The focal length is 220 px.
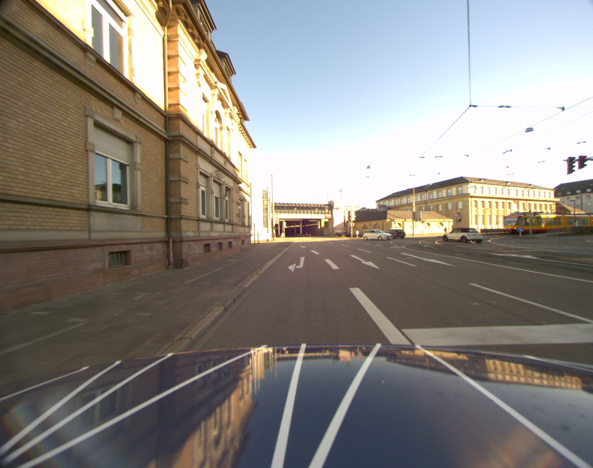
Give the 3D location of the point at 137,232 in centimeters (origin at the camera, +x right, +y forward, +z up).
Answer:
(-501, 721, 6)

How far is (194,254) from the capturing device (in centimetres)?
968

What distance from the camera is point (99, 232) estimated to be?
5.93 meters

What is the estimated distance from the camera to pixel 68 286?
5.09 metres

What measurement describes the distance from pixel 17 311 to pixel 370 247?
18.2 m

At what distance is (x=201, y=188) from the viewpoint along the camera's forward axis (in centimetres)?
1112

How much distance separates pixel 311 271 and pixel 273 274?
1540 mm

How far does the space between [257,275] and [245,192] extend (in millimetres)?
12550

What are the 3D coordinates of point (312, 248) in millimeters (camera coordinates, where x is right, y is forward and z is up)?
(1541, 20668, -1338)

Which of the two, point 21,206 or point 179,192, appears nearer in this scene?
point 21,206

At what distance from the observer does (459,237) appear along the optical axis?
20701 millimetres

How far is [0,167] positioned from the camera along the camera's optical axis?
4.14 metres

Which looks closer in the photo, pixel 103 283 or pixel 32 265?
pixel 32 265

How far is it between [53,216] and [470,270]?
1219cm

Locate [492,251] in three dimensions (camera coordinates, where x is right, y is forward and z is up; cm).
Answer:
(1225, 1334, -108)

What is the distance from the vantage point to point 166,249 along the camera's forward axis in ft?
28.4

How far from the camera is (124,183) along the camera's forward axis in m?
7.10

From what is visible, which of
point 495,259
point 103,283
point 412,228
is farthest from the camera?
point 412,228

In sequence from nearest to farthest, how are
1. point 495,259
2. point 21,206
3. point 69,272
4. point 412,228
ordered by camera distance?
point 21,206, point 69,272, point 495,259, point 412,228

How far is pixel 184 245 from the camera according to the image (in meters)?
9.42

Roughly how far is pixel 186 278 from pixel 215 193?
20.3 feet

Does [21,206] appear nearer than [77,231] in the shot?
Yes

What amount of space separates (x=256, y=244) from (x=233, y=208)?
11.6 m
